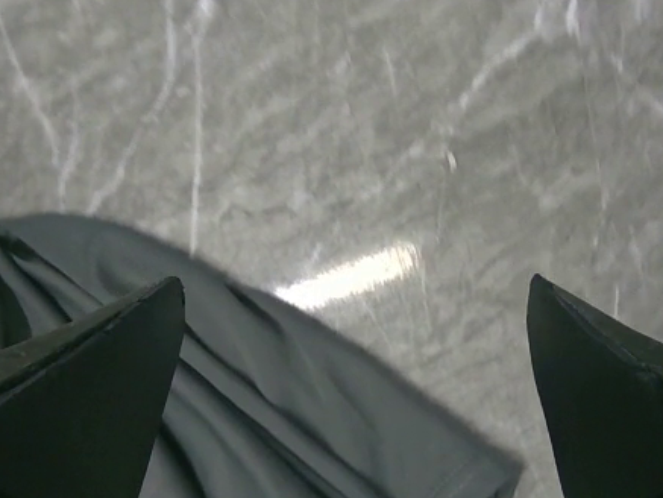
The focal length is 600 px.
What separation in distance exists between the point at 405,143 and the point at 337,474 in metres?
0.169

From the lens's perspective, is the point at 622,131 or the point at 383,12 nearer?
the point at 622,131

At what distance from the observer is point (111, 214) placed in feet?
1.266

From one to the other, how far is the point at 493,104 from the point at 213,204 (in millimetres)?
170

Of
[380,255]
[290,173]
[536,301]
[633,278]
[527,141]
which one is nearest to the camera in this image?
[536,301]

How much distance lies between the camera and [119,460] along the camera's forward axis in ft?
0.386

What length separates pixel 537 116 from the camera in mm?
283

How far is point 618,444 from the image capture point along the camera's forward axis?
0.299 feet

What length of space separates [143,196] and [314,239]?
0.121 metres

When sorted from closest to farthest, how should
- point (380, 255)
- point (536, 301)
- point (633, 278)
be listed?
point (536, 301) < point (633, 278) < point (380, 255)

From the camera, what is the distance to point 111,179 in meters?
0.387

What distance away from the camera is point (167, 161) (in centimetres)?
37.0

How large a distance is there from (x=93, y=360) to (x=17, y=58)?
397 mm

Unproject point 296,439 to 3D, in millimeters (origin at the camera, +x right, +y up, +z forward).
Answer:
(-17, -95, 305)

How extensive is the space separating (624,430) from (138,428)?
0.092m

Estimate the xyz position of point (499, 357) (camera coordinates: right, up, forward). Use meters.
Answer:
(0.081, -0.052, 0.286)

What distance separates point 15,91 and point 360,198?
0.891 ft

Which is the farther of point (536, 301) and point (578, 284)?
point (578, 284)

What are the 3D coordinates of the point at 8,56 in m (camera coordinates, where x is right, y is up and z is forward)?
(-0.229, 0.136, 0.430)

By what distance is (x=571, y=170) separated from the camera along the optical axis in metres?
0.276

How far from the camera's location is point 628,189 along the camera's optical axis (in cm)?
26.5

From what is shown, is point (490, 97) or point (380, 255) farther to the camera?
point (380, 255)

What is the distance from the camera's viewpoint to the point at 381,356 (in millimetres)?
310
